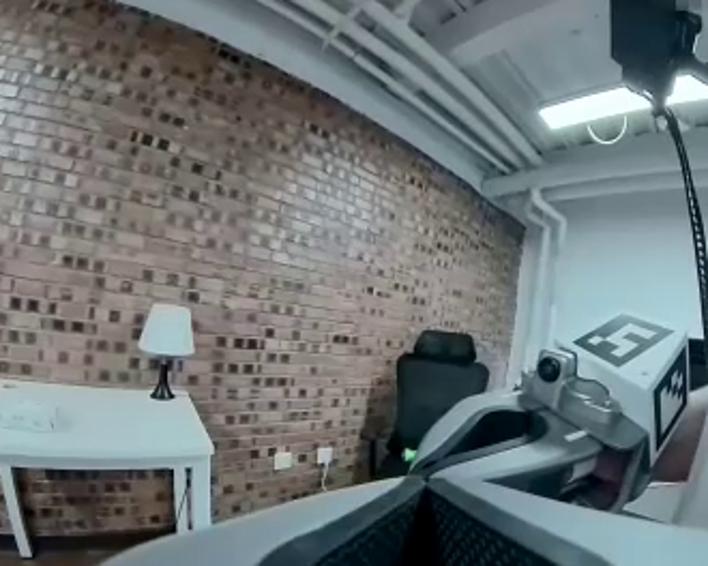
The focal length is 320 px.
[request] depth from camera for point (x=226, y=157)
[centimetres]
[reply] 144.7 cm
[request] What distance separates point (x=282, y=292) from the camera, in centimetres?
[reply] 159.8 cm
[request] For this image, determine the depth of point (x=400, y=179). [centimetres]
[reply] 202.9 cm
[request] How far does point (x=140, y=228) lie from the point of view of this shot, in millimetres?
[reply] 1255 mm
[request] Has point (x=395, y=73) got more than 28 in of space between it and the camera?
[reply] yep
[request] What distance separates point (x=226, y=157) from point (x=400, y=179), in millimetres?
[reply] 1045 mm
